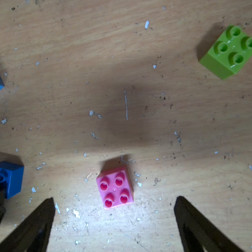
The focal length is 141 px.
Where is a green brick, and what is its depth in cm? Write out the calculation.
Pixel: (229, 51)
Edge pixels: (216, 41), (243, 64)
Apparent span = √((243 - 216)² + (64 - 41)²) = 35 px
Real span ≈ 3.1 cm
Depth = focal length · real span / apparent span = 141 · 3.1 / 35 = 12.5 cm
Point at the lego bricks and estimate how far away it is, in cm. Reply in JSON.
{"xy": [114, 187], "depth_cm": 14.2}
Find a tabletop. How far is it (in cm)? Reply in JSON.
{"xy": [146, 130], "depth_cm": 15.8}
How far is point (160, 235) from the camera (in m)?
0.154
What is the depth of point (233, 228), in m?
0.144
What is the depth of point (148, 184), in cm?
15.7
